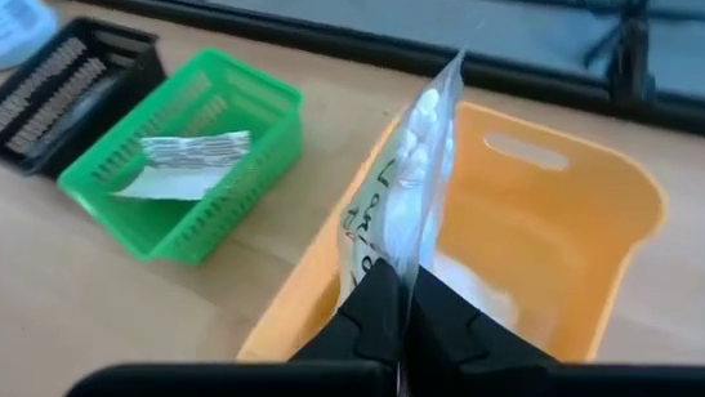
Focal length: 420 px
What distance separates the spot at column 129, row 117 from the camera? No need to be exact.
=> 321 mm
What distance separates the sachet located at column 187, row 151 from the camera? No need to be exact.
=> 328 mm
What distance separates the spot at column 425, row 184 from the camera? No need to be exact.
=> 108 mm
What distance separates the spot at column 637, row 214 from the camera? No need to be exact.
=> 210 mm
